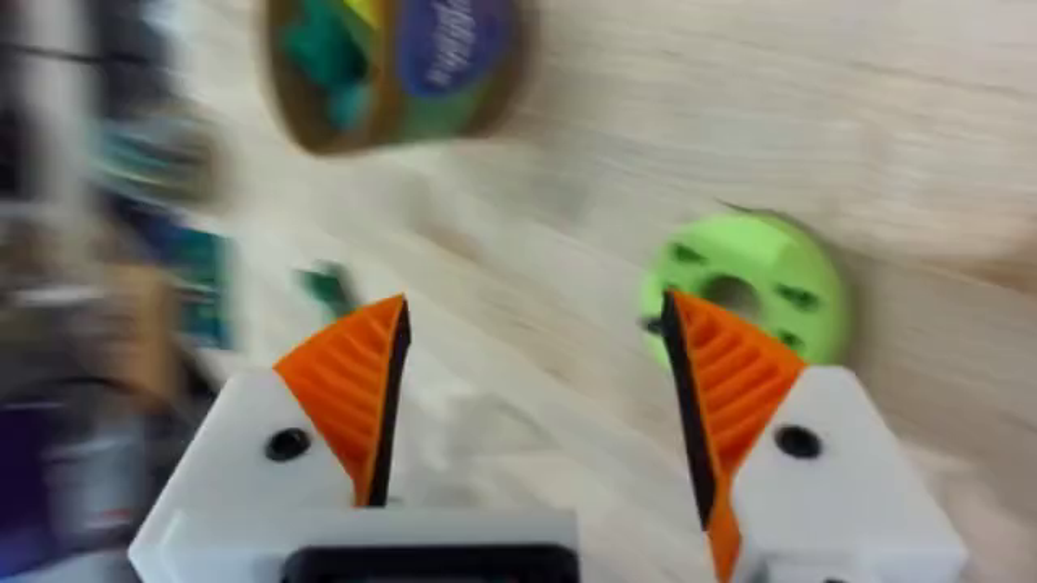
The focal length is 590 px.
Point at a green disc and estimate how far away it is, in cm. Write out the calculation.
Location: (742, 259)
Endpoints: (642, 289), (844, 287)
Span in the image = sqrt((844 - 642)^2 + (289 - 287)^2) = 202 px
True span: about 8.8 cm
Depth = focal length * true span / span in the image = 590 * 8.8 / 202 = 25.7 cm
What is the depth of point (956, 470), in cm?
23.0
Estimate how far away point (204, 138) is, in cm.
71.3
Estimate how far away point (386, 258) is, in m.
0.482
